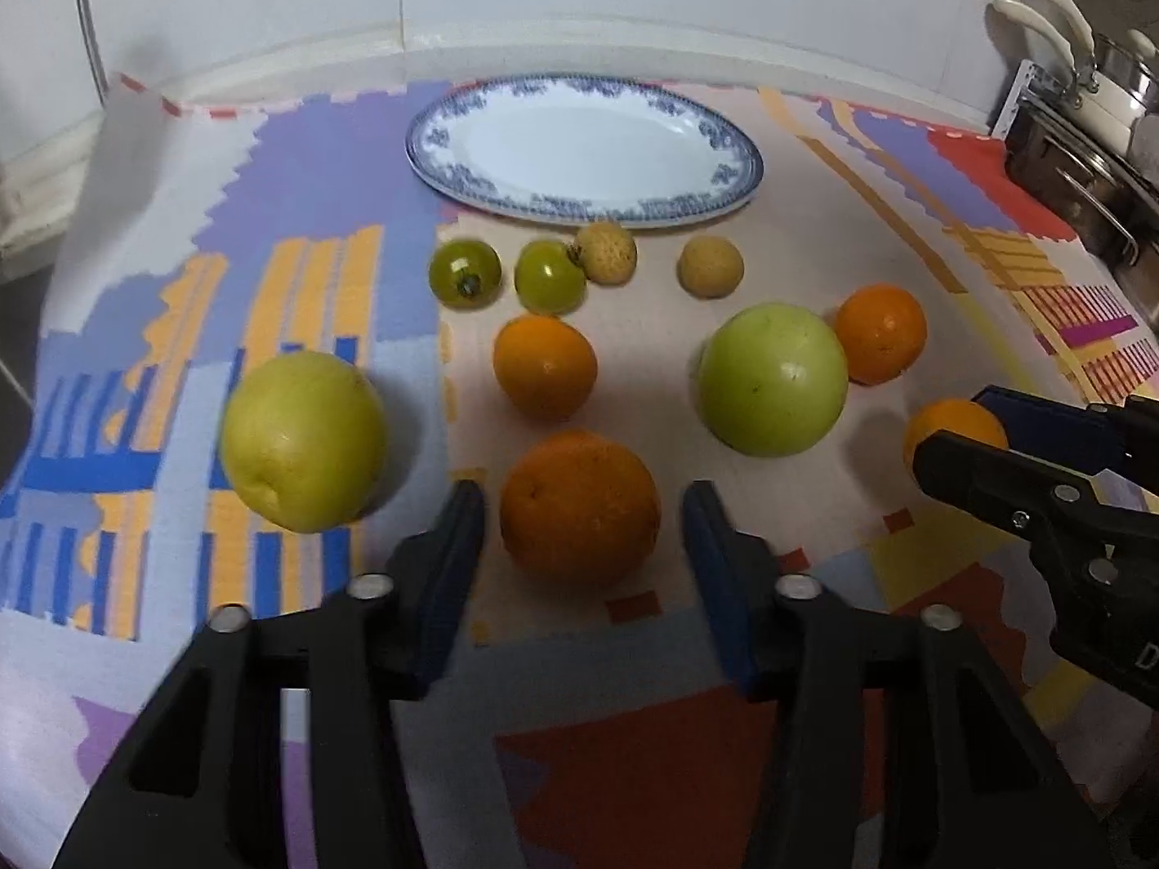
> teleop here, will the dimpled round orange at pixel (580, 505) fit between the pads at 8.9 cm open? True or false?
true
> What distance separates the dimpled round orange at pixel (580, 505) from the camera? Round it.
11 cm
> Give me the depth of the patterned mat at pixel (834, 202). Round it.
29 cm
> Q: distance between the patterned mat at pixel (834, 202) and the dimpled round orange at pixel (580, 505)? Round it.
28 cm
